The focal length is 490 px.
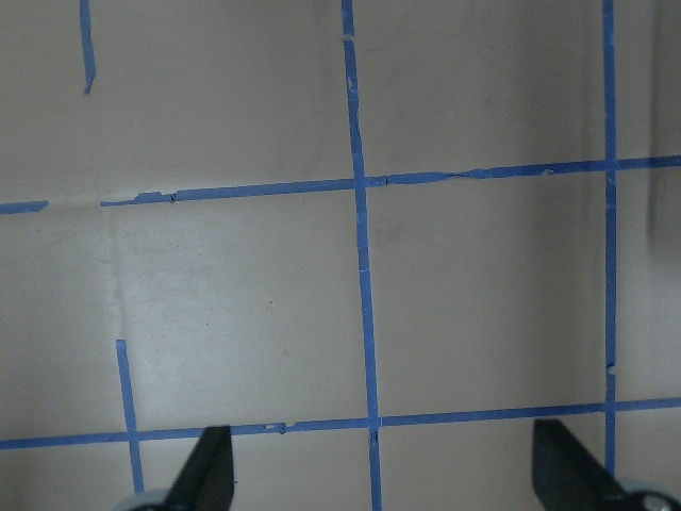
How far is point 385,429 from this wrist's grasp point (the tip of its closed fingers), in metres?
0.362

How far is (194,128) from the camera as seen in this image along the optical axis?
0.466 m

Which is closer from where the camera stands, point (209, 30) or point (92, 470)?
point (209, 30)

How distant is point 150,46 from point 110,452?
0.404 metres

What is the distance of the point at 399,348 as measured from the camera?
49.0cm

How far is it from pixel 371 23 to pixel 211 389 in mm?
383

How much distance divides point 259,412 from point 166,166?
258mm

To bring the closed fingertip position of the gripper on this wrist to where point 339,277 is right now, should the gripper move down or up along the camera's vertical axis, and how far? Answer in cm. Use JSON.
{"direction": "up", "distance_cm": 3.6}

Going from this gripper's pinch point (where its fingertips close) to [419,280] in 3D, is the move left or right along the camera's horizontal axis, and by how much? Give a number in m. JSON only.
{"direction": "right", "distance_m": 0.063}

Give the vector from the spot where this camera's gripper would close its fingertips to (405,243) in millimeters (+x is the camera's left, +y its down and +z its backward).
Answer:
(-49, -70, -317)

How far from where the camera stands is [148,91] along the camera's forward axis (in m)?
0.462

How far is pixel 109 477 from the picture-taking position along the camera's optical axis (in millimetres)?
509

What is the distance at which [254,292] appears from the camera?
0.484 m

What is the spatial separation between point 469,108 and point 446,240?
12.5 centimetres

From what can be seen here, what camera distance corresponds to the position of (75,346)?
492 mm

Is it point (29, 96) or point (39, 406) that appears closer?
point (29, 96)

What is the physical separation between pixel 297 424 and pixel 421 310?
0.171 m

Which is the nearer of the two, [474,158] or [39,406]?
[474,158]

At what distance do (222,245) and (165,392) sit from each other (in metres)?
0.161

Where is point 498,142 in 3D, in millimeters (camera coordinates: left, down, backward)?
(-146, -107, -465)

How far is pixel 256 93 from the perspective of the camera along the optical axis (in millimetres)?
461

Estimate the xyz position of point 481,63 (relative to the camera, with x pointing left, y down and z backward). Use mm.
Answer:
(-128, -177, -456)

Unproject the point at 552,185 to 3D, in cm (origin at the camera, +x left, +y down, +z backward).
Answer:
(-19.9, -6.6, -46.9)

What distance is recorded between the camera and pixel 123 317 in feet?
1.602

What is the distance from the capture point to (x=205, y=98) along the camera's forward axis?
46.2 centimetres
